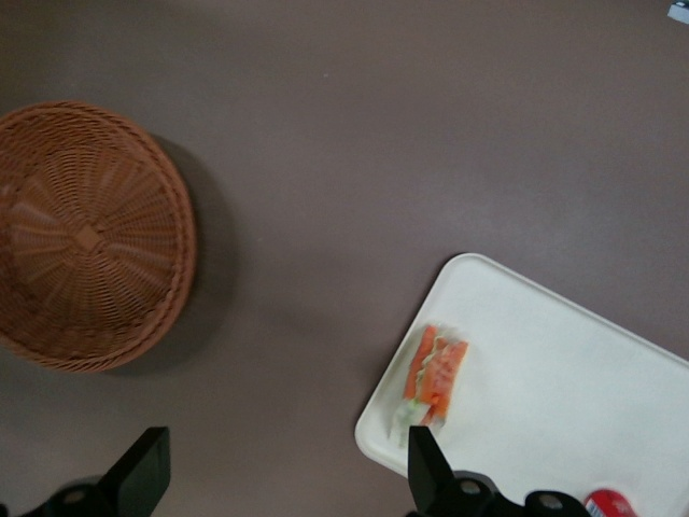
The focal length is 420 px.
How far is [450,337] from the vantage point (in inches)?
18.26

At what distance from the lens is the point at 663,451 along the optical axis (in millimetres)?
455

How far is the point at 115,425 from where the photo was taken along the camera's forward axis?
521 millimetres

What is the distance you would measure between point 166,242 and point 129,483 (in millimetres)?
403

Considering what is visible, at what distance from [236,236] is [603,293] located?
41.1 cm

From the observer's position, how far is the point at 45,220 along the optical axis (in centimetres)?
48.9

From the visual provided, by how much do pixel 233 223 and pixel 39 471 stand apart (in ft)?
1.361

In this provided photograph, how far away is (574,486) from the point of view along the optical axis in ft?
1.533

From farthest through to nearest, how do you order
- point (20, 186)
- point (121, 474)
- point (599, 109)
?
1. point (20, 186)
2. point (599, 109)
3. point (121, 474)

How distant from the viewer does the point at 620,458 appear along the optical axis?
0.460m

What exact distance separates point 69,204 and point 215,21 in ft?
0.880

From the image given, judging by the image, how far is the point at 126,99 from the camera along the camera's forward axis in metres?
0.481

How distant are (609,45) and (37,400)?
30.80 inches

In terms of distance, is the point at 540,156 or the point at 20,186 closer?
the point at 540,156

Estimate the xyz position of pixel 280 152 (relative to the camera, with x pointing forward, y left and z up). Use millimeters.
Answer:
(469, 75, 125)

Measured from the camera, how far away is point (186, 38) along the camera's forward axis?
1.539 feet

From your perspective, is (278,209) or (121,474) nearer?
(121,474)

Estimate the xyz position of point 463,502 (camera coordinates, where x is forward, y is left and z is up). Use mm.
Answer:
(97, -27, -56)

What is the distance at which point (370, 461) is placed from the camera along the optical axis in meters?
0.493

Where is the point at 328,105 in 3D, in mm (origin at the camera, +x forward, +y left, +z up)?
(460, 20, 175)

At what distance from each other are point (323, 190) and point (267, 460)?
1.086 feet

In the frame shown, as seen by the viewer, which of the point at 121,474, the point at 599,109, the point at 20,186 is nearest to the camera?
the point at 121,474

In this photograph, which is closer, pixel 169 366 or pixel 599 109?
pixel 599 109
